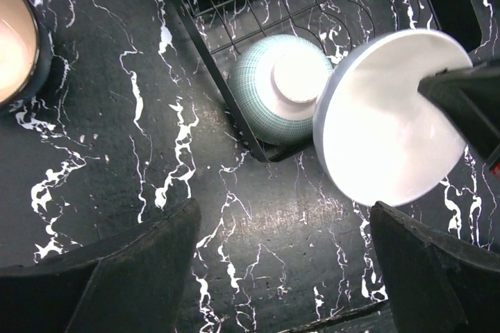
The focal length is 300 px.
Compared with the fingertips, the bowl seen at 389,142 sits off to the side by 8.2 centimetres right.
The bowl seen at 389,142 appears at a camera distance of 23.9 centimetres.
